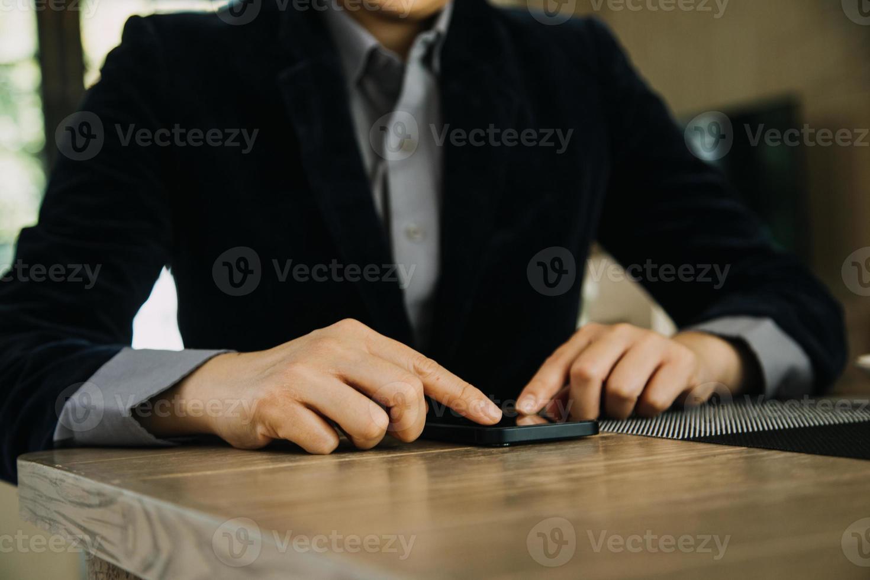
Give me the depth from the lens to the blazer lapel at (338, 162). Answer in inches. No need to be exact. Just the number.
38
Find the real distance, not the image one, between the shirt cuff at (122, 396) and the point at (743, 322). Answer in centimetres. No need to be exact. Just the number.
44
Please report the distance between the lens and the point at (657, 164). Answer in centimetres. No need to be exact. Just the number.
115
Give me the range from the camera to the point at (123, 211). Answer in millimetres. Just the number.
908
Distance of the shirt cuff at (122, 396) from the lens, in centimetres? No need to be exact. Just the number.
66
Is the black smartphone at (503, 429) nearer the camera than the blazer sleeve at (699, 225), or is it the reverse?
black smartphone
